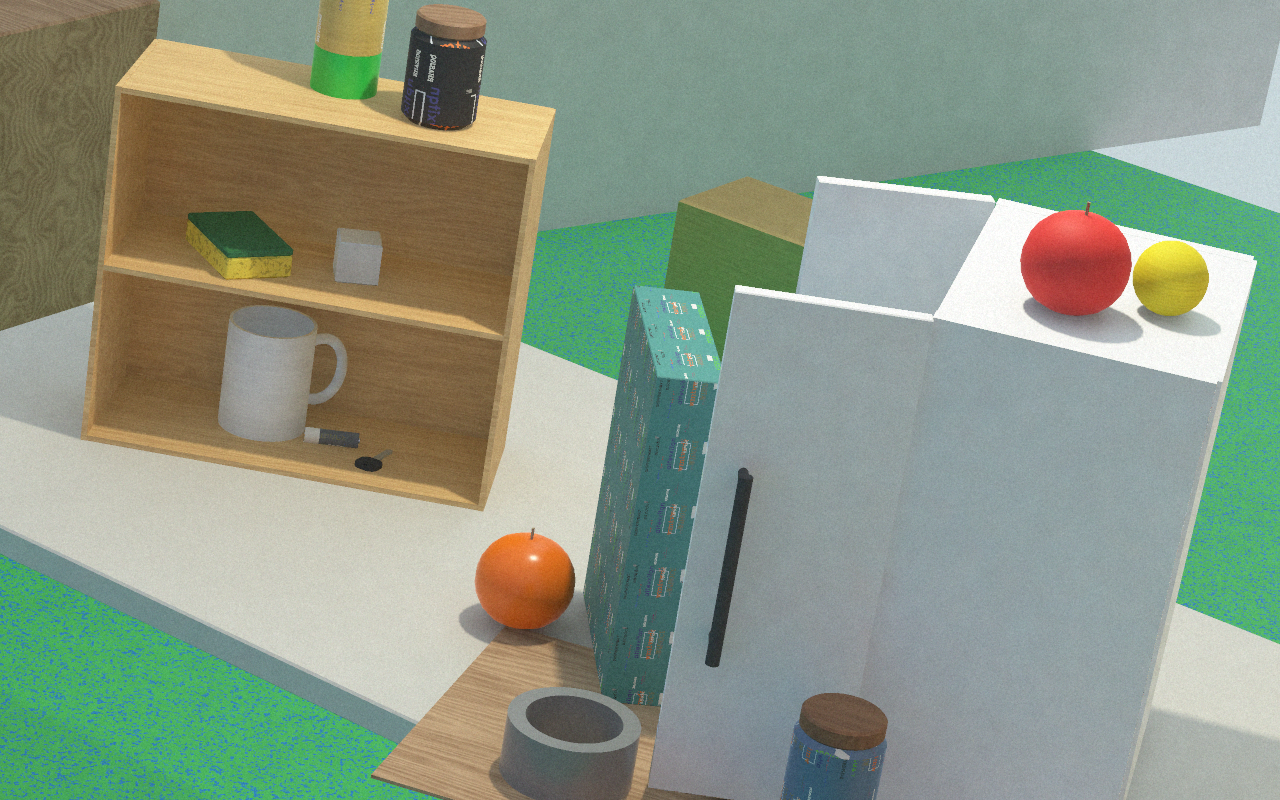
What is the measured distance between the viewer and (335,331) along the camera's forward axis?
10.302 feet

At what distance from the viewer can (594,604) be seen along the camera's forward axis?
111.01 inches

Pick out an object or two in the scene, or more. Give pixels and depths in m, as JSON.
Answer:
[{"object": "ball", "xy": [1170, 278], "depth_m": 2.496}, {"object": "key", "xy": [372, 461], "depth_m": 3.070}]

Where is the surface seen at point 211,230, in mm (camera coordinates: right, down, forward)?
(-384, -152, 3016)

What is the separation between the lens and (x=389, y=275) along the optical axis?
3058mm

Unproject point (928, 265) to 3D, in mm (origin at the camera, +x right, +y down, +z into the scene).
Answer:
(235, -109, 2740)

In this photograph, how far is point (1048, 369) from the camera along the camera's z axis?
2.438 meters

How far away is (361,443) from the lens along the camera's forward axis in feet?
10.211

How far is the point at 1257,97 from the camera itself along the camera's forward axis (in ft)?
25.576

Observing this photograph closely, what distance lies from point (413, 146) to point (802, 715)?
0.828 meters

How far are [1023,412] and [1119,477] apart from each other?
0.084m

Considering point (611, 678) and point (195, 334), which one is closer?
point (611, 678)

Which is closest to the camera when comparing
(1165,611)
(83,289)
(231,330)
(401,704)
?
(1165,611)

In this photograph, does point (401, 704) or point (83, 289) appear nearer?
point (401, 704)

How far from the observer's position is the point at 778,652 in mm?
2545

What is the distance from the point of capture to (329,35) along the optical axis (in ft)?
9.708

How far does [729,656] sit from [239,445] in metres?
0.692

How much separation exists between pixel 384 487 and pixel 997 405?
2.485 ft
